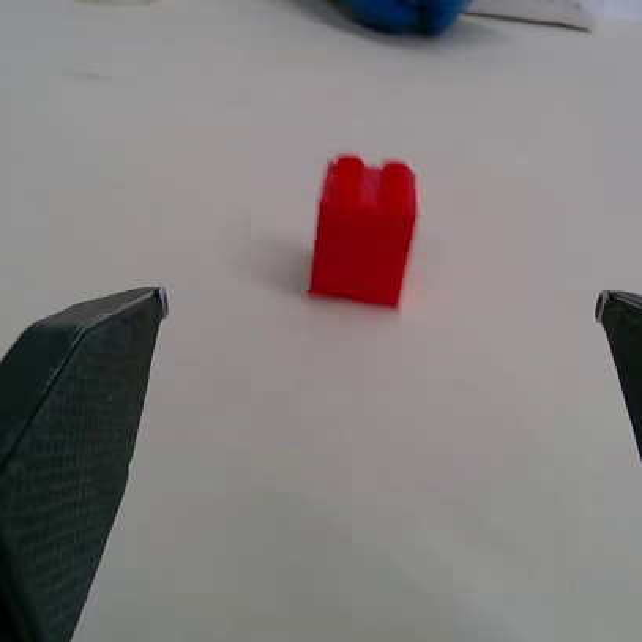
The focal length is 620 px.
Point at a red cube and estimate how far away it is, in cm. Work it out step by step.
Position in the image: (368, 202)
Opposite edges: (355, 299), (373, 168)
Size in the image = √((373 - 355)² + (299 - 168)²) = 132 px
Real size ≈ 4.8 cm
Depth = focal length · real size / size in the image = 620 · 4.8 / 132 = 22.5 cm
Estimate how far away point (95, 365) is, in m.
0.075
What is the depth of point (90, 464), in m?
0.072
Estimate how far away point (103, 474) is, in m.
0.075
